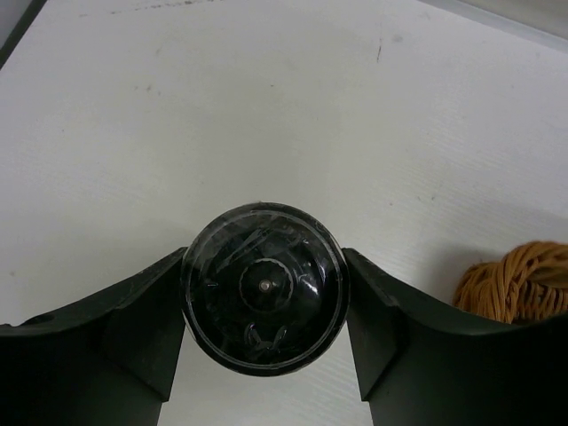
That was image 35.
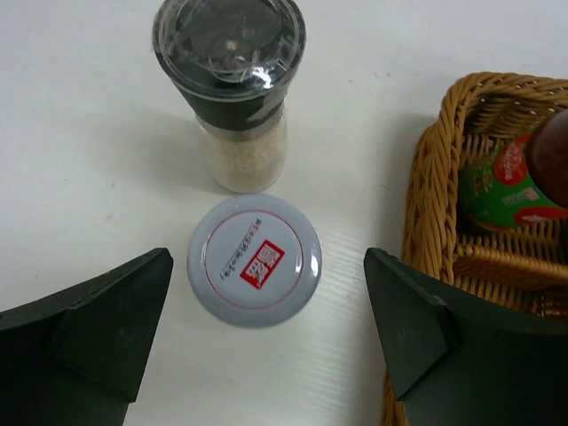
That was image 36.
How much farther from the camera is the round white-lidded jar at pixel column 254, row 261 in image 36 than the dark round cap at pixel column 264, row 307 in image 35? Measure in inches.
1.3 inches
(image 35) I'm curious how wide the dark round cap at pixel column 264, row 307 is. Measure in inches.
around 2.4 inches
